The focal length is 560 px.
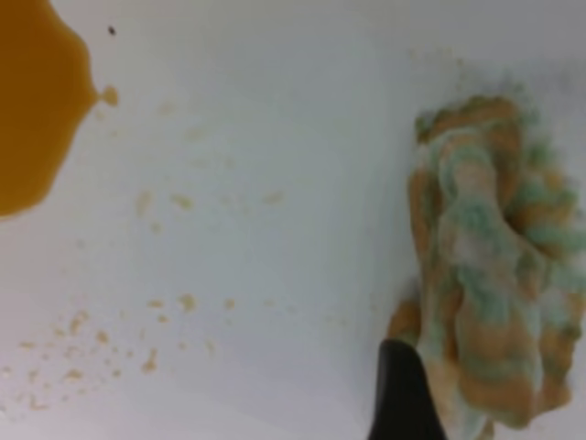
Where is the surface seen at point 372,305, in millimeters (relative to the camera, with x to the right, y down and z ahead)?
(31, 24, 195)

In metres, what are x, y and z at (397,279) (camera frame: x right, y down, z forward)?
(0.040, 0.015, 0.193)

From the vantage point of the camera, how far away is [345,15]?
0.18 metres

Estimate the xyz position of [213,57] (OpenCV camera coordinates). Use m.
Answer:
(-0.023, -0.060, 0.189)

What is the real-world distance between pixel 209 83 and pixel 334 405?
0.12 meters

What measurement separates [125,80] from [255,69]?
0.04 meters

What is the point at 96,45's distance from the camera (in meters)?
0.19

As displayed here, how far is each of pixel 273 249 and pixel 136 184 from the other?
5.3 centimetres

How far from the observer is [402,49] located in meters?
0.18

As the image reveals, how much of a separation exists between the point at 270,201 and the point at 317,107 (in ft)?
0.12

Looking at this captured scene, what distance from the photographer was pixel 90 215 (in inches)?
7.83

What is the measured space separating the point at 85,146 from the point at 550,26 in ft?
0.53

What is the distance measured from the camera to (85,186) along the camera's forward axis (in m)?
0.20

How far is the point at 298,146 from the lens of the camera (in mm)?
191

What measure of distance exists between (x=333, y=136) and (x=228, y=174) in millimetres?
39

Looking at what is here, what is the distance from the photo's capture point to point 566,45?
18.1 centimetres

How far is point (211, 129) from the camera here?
0.630 feet

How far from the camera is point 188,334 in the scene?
0.20 m
